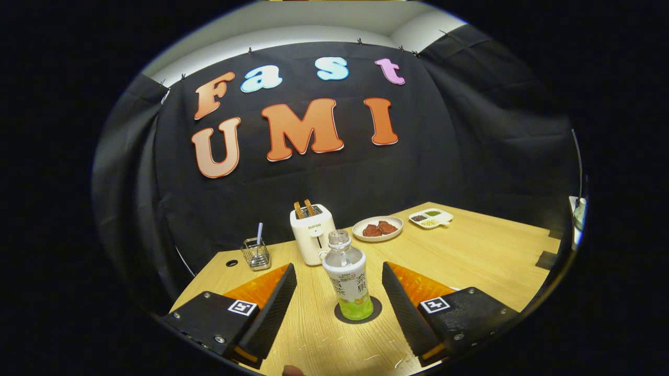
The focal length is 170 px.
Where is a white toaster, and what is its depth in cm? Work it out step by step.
Pixel: (313, 233)
Edge pixels: (296, 240), (335, 227)
Size in the image = sqrt((335 - 296)^2 + (240 - 227)^2) = 41 px
Physical size ≈ 10.8 cm
Depth = focal length * physical size / size in the image = 170 * 10.8 / 41 = 44.8 cm
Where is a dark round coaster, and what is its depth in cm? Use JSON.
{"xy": [377, 308], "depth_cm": 24.4}
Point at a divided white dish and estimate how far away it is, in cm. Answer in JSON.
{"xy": [430, 217], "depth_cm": 56.9}
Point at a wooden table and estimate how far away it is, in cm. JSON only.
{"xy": [470, 261], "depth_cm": 28.1}
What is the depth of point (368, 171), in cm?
75.5
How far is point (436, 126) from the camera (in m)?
0.84
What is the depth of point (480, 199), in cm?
85.5
